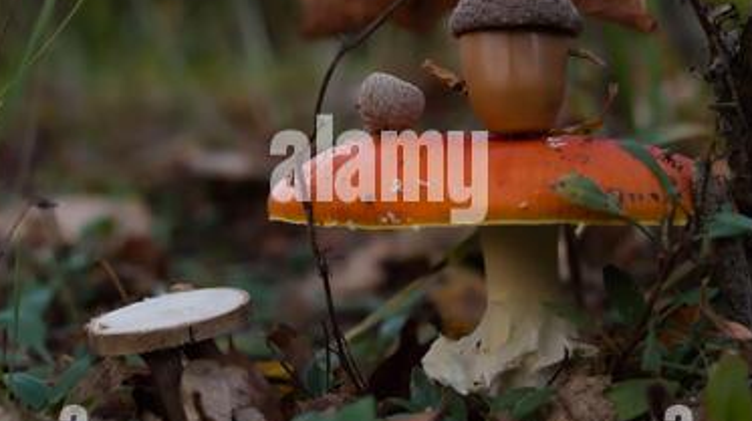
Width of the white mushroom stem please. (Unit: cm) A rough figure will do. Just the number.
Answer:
2
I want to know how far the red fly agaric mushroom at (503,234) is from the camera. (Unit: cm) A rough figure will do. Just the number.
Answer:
36
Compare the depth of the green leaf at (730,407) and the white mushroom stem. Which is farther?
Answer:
white mushroom stem
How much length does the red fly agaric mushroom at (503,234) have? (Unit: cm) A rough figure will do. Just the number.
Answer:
8
